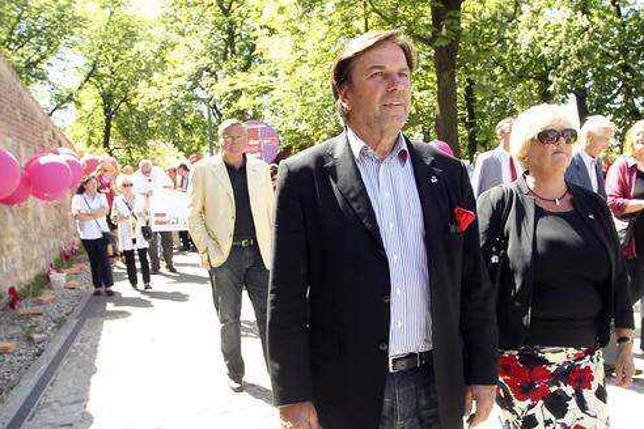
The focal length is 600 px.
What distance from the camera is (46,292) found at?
35.5ft

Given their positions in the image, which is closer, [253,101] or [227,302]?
[227,302]

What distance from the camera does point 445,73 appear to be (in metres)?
11.2

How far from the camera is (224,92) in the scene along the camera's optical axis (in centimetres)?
2553

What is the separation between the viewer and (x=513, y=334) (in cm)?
274

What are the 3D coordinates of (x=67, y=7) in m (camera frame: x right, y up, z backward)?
(-13.95, 11.36, -32.80)

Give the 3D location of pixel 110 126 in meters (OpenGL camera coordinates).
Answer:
(-14.31, 5.98, -40.51)

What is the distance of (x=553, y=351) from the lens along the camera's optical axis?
2.76 meters

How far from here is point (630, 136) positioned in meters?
5.18

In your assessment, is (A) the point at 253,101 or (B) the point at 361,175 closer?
(B) the point at 361,175

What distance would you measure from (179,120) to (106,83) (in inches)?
388

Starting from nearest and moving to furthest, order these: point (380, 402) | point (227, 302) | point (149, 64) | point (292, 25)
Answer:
point (380, 402) < point (227, 302) < point (292, 25) < point (149, 64)

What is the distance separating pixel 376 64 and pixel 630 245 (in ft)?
14.1

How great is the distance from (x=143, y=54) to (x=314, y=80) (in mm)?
22102

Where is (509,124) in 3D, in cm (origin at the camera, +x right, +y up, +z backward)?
(200, 95, -640)

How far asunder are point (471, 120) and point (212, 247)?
2134 centimetres

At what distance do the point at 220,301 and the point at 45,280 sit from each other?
8.16m

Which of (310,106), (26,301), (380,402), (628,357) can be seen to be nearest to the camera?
(380,402)

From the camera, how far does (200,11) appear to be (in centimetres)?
3020

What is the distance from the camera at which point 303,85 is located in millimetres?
20008

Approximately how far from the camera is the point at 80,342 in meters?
7.33

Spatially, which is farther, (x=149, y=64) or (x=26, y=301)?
(x=149, y=64)

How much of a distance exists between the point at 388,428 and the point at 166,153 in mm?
48767
